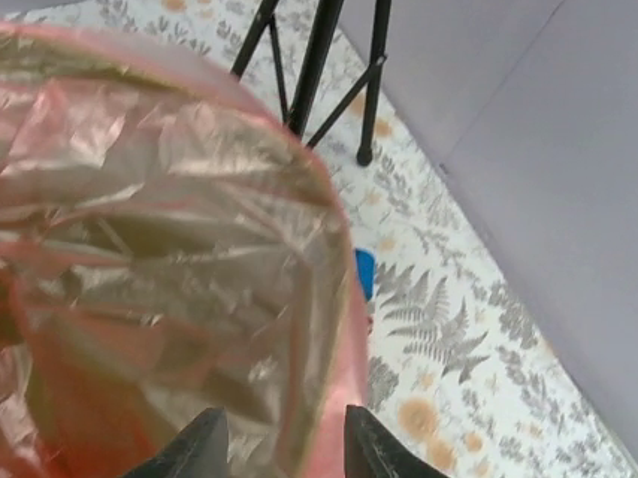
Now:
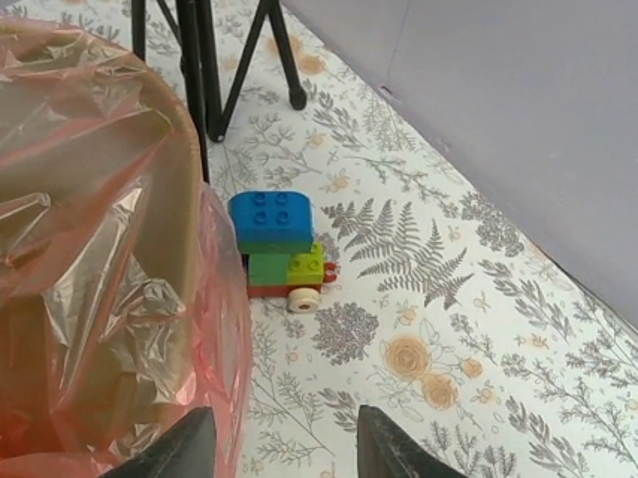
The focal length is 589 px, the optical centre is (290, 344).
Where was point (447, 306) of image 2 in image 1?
[461, 381]
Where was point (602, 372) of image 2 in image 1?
[585, 472]
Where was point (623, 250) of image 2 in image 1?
[626, 367]
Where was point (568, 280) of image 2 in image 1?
[570, 381]
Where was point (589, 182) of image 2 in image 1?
[611, 302]
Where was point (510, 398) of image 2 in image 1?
[502, 477]
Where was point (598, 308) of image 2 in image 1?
[591, 413]
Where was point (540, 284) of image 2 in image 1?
[545, 379]
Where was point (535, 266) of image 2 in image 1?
[544, 362]
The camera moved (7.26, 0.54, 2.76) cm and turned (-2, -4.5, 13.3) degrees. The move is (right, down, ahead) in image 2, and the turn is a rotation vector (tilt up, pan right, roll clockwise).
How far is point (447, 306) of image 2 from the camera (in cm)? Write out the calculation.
Same point in image 1: (461, 381)
Lens distortion: small
Corrected for the turn = (461, 381) rotated by (2, 4.5, -13.3) degrees = (514, 314)
Parallax in x = 514 - 447 = 67 px
Pixels from centre = 514 - 290 = 224 px
Depth = (focal length * move right - pixels from centre * move ahead) / parallax = (589 * 7.26 - 224 * 2.76) / 67 = (4276.14 - 618.24) / 67 = 3657.9 / 67 = 54.6 cm
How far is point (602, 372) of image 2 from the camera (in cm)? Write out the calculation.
Same point in image 1: (585, 472)
Lens distortion: small
Corrected for the turn = (585, 472) rotated by (2, 4.5, -13.3) degrees = (664, 377)
Parallax in x = 664 - 602 = 62 px
Pixels from centre = 664 - 290 = 374 px
Depth = (focal length * move right - pixels from centre * move ahead) / parallax = (589 * 7.26 - 374 * 2.76) / 62 = (4276.14 - 1032.24) / 62 = 3243.9 / 62 = 52.3 cm
